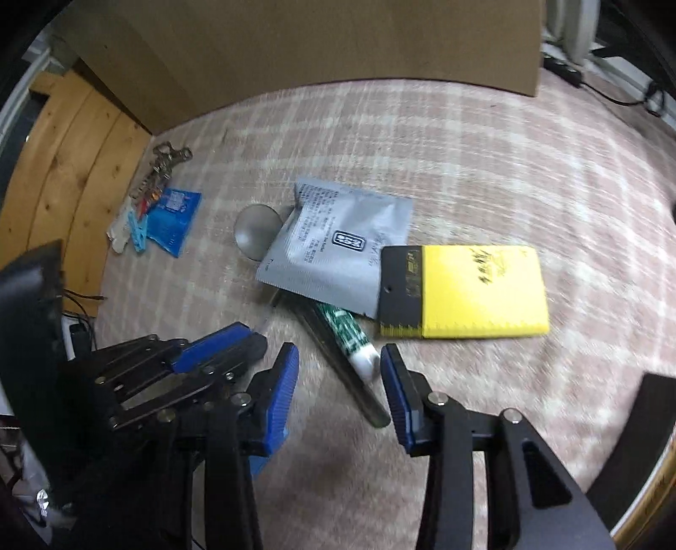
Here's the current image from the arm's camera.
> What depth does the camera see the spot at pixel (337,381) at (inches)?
5.6 in.
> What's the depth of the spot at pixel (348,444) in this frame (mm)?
That's 133 mm.
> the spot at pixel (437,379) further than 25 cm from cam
no
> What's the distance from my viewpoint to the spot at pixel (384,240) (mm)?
Close to 139 mm.
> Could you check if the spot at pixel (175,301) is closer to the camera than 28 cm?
yes
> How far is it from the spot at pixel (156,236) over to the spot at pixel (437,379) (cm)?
About 29.8 cm apart.
